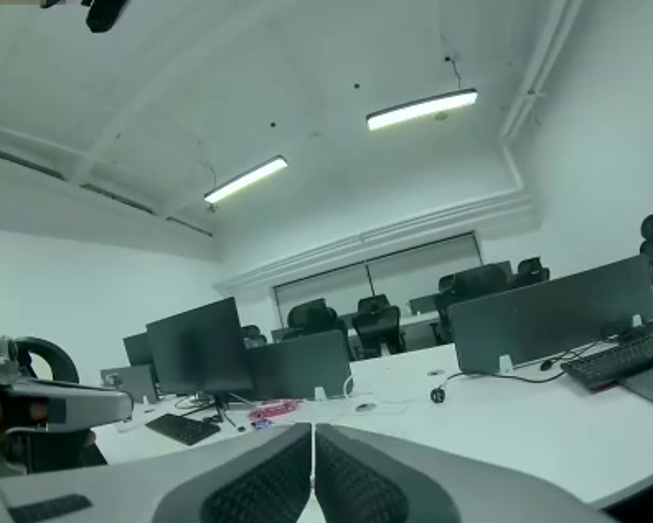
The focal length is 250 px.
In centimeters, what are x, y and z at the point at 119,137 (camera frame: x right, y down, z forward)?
(-237.7, -154.7, 230.3)

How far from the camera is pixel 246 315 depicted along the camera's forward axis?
14.414ft

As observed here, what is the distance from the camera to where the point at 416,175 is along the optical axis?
3613 mm

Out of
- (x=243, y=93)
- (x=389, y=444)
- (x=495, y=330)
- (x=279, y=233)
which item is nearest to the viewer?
(x=389, y=444)

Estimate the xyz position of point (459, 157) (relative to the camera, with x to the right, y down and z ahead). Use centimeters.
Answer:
(196.1, -158.3, 343.6)

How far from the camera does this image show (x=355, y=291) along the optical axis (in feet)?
13.87

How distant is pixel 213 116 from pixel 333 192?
6.767 ft

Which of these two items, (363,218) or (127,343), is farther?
(363,218)

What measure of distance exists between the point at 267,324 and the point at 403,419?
3.99 meters

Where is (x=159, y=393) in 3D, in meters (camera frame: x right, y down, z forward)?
(-1.072, 0.814, 1.250)

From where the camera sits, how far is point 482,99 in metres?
2.83

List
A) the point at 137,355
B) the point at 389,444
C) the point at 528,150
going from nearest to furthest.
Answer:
the point at 389,444, the point at 137,355, the point at 528,150

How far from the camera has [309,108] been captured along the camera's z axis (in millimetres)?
2852

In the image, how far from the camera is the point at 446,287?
2.82 metres

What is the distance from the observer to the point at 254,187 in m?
4.00

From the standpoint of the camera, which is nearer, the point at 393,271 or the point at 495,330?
the point at 495,330

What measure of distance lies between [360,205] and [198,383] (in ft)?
11.19

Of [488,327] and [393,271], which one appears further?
[393,271]

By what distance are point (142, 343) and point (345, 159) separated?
3.63 metres

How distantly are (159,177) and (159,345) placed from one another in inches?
125.75

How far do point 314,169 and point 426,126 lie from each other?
1764mm

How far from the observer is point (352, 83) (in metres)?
2.61

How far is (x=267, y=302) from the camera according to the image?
4.35 meters
